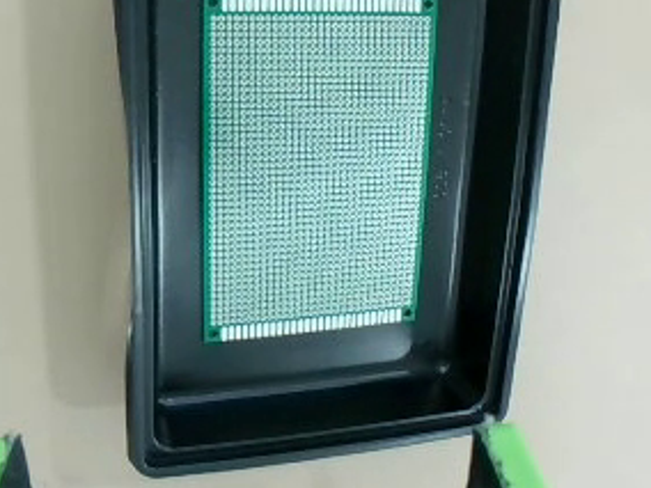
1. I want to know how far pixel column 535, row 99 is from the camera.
approx. 25.7 cm
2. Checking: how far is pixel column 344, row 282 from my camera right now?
approx. 29.0 cm
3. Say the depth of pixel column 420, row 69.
approx. 27.1 cm
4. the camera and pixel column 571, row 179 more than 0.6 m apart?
no
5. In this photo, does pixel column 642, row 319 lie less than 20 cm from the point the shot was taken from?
no
